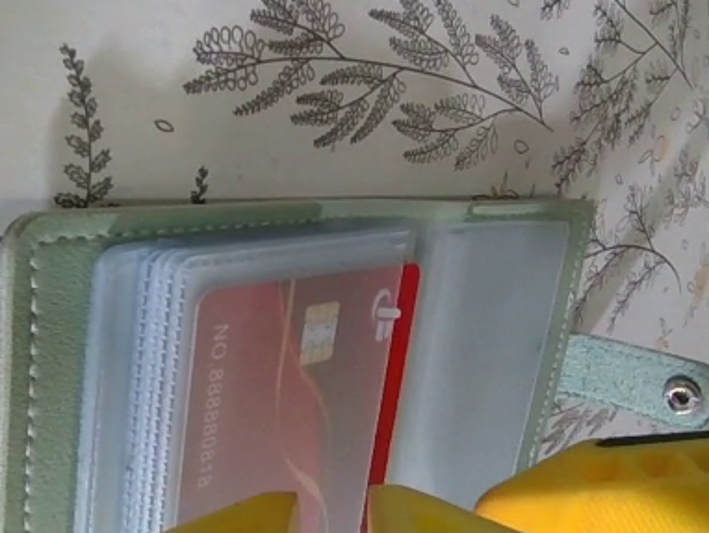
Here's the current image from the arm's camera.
> Gripper needs to line up with the pale green card holder near [498, 262]. Right or left?
right
> To bring the pale green card holder near [498, 262] over to the red credit card near [288, 351], does the robot need to move it down or up in the image?
down
> The pale green card holder near [498, 262] stays where it is. Does the red credit card near [288, 351] need to be moved left or right to reach it?
right
